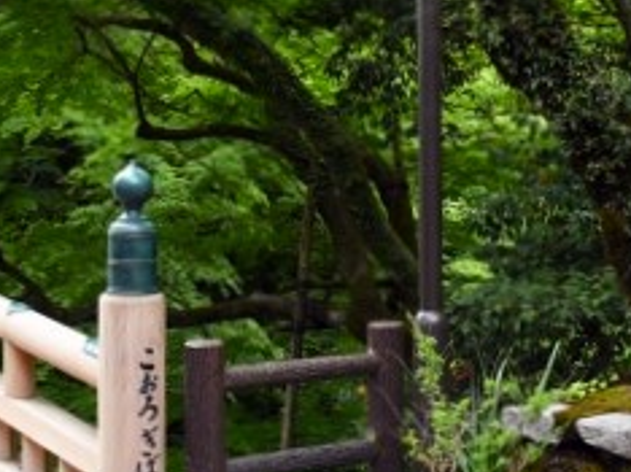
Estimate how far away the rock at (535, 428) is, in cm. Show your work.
Edges: (503, 428), (561, 428)
Real size ≈ 26.6 cm
Apparent size = 561 - 503 = 58 px
Focal length ≈ 1480 px
Depth = focal length · real size / apparent size = 1480 · 26.6 / 58 = 678.8 cm
